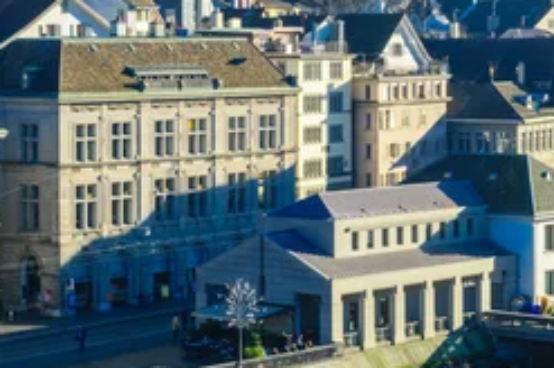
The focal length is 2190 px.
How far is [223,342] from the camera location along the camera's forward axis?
73003 millimetres

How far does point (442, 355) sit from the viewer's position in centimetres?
7660

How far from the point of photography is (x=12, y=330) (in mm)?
77867

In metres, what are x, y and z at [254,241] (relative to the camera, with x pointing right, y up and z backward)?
(-0.77, -1.98, -76.07)

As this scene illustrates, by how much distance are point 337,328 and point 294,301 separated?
6.32ft

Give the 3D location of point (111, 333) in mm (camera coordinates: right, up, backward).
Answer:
(-5796, -5220, -77332)

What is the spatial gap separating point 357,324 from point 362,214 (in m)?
4.30

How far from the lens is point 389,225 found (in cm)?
7820

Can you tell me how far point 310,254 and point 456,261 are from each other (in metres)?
6.32

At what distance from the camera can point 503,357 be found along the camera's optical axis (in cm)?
7653

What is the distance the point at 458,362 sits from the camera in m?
76.2

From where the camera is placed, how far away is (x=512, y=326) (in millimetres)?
76678

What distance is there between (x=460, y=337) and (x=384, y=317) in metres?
3.19

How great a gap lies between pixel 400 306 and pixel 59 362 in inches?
495

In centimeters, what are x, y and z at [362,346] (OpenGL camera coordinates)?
(292, -557, -7503)

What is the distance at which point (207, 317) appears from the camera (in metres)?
74.2

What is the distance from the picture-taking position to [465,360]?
76.5 meters

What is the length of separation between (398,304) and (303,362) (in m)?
6.29
